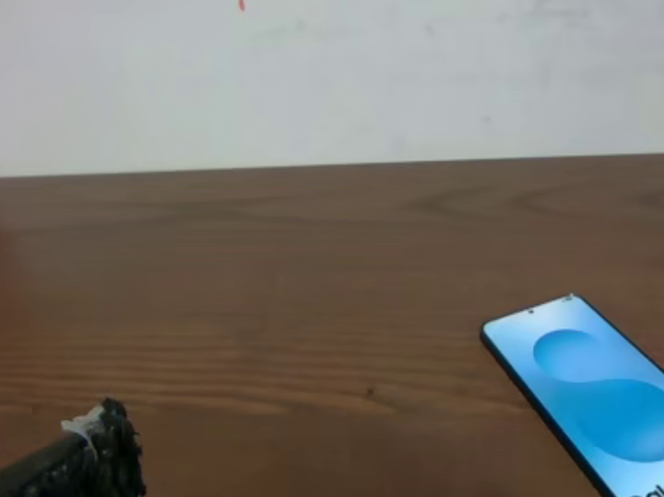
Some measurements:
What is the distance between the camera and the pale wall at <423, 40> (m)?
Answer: 0.547 m
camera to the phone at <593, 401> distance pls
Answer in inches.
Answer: 11.4 in
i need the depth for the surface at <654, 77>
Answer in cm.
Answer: 52.4 cm
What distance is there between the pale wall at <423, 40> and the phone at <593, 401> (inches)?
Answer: 15.1 in
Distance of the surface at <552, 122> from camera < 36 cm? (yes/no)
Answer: No
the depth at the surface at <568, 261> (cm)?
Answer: 41.6 cm
